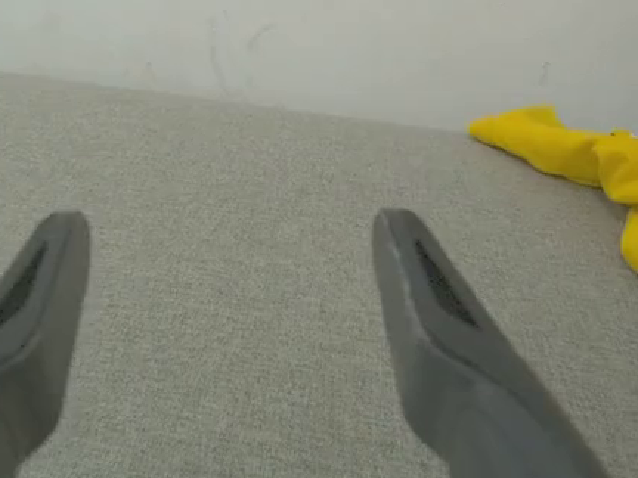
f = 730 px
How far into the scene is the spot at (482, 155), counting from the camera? Around 16.7 inches.
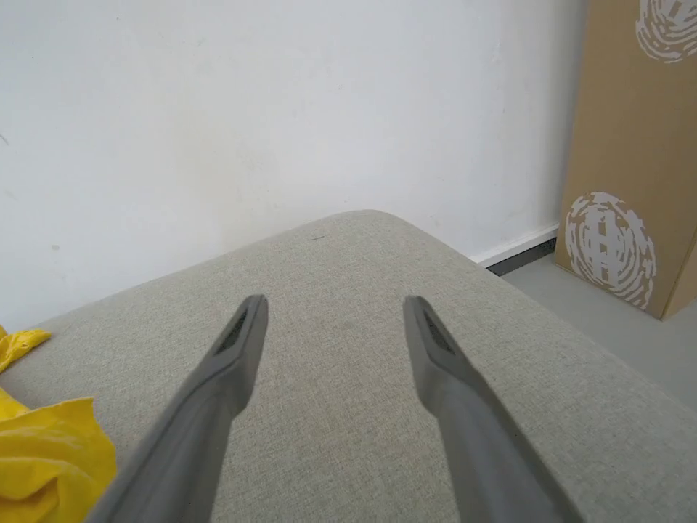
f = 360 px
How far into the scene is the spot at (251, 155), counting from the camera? Around 21.0 inches.
